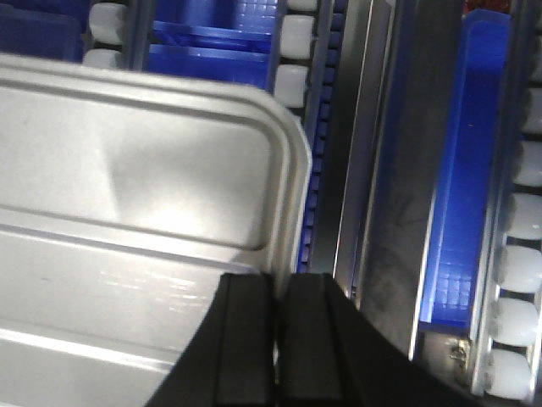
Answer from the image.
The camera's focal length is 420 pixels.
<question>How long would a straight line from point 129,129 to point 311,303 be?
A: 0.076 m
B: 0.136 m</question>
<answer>A</answer>
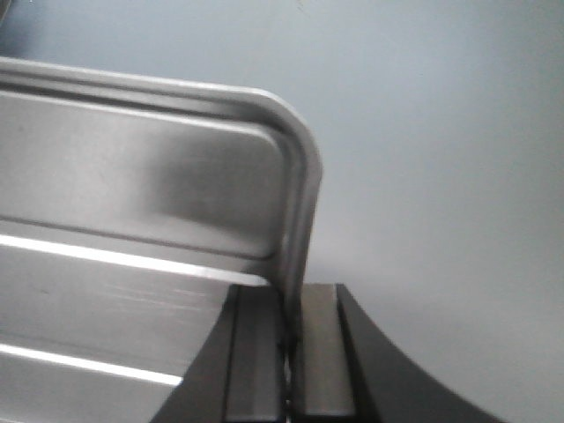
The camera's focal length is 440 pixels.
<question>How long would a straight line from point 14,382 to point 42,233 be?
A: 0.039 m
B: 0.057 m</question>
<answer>B</answer>
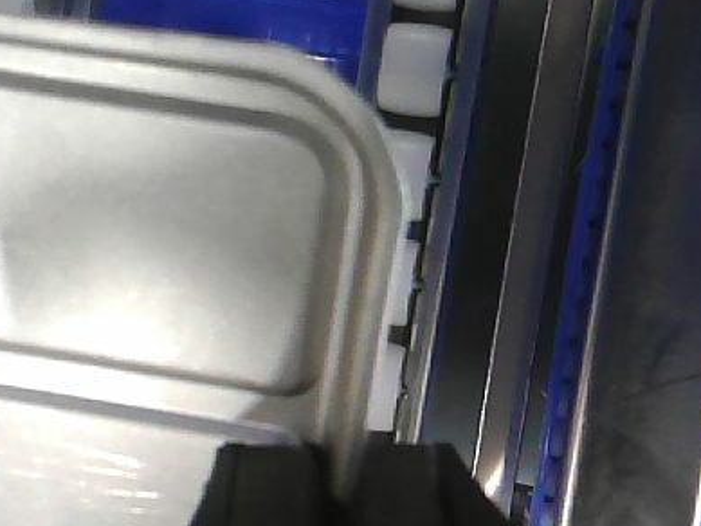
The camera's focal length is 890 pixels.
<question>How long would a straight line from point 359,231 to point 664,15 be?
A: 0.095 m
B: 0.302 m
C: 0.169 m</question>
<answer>C</answer>
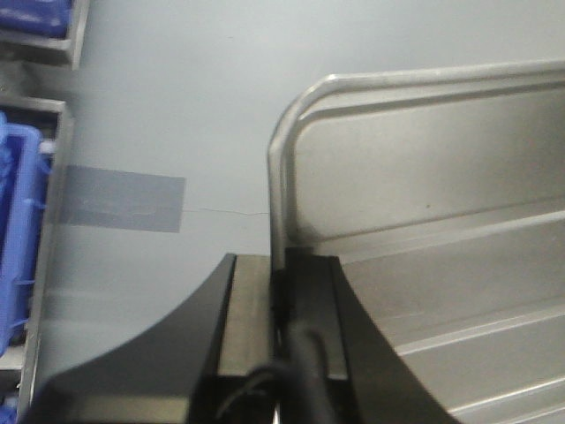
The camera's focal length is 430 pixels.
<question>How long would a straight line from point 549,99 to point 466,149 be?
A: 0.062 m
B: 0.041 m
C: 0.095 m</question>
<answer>B</answer>
